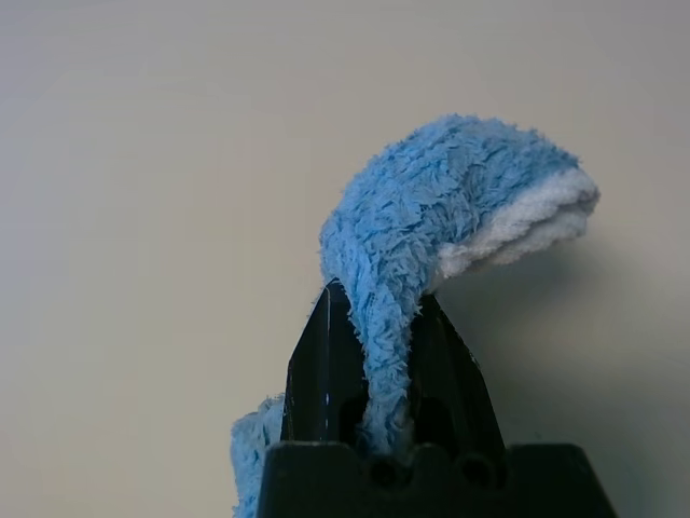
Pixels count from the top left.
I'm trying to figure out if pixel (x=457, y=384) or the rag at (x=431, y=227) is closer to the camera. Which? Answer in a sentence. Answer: In this photo, of pixel (x=457, y=384) and the rag at (x=431, y=227), the one closer to the camera is pixel (x=457, y=384).
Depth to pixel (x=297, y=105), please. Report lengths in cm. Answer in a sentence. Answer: Pixel (x=297, y=105) appears at a camera distance of 32.1 cm.
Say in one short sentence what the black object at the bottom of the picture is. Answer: It is a robot gripper with two pointed fingers.
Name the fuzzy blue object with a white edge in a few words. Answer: a fluffy cloth
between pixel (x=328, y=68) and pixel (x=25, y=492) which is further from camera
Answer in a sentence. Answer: Between pixel (x=25, y=492) and pixel (x=328, y=68), the one that lies farther from the camera is pixel (x=328, y=68).
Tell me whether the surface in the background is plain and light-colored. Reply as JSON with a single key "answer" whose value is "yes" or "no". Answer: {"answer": "yes"}
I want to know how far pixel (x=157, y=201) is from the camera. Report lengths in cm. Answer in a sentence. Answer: The estimated depth of pixel (x=157, y=201) from the camera is 30.8 cm.
